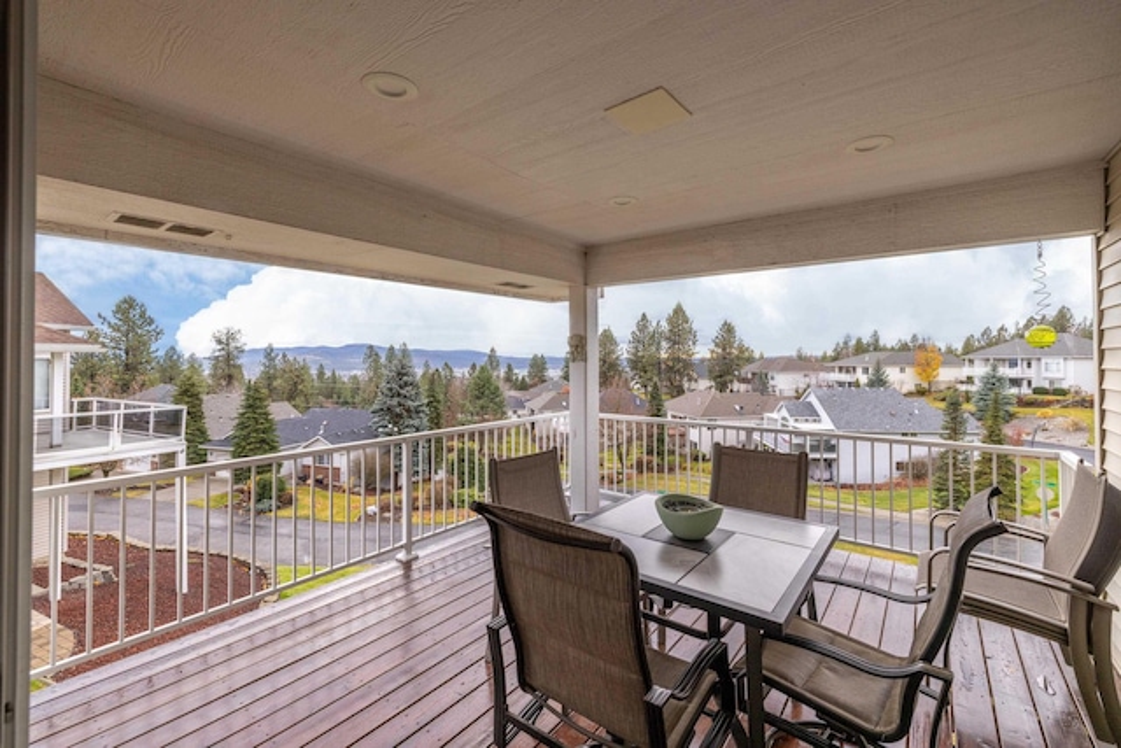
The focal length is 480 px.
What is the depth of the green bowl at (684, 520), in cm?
218.2
